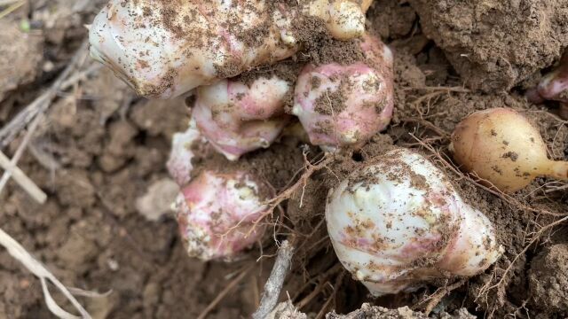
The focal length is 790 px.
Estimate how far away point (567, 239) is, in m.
0.337
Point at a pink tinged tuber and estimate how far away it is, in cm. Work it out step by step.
Pixel: (406, 225)
Edges: (327, 202), (500, 253)
Span in the image = √((500 − 327)² + (253 − 202)²) = 180 px
Real span ≈ 7.1 cm
Distance = focal length × real span / span in the image = 790 × 7.1 / 180 = 31.2 cm
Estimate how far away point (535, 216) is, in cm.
33.8
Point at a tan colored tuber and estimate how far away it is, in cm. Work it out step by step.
Pixel: (503, 150)
Edges: (454, 130), (567, 175)
Span in the image = √((567 − 454)² + (175 − 130)²) = 122 px
Real span ≈ 4.9 cm
Distance = focal length × real span / span in the image = 790 × 4.9 / 122 = 31.7 cm
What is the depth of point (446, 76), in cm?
37.4
